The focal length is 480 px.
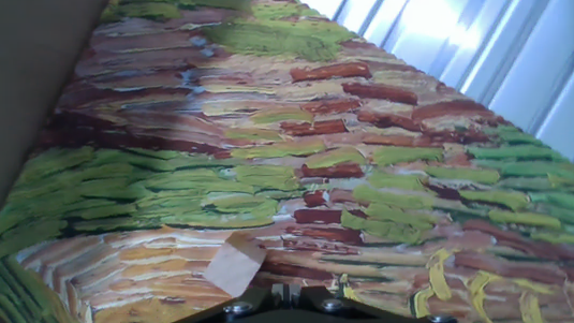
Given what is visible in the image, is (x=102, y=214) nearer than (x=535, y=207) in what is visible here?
No

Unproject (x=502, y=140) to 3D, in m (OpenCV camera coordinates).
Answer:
(0.155, -0.015, 0.346)

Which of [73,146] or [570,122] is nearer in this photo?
[570,122]

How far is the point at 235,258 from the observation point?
0.338 metres

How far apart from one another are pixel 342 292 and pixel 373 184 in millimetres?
84

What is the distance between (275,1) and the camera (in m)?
0.351

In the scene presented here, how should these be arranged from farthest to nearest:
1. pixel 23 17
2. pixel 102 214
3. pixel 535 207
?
pixel 102 214, pixel 535 207, pixel 23 17

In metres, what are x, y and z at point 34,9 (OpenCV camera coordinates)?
(-0.168, -0.102, 0.327)

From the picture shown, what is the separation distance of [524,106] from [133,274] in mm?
314

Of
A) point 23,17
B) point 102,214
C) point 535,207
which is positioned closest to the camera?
point 23,17

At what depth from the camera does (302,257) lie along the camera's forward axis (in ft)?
1.191

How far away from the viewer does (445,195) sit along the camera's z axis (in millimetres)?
351

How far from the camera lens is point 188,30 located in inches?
14.09

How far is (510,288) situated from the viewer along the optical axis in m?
0.351

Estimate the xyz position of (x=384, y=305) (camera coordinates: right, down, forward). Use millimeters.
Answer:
(73, 107, 360)

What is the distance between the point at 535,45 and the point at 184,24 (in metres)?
0.252

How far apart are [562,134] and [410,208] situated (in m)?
0.119

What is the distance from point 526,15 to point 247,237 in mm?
256

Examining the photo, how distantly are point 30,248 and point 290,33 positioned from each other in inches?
10.08

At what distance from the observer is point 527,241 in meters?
0.348

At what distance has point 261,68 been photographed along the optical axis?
14.02 inches

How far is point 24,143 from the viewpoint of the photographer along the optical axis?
36.9 centimetres
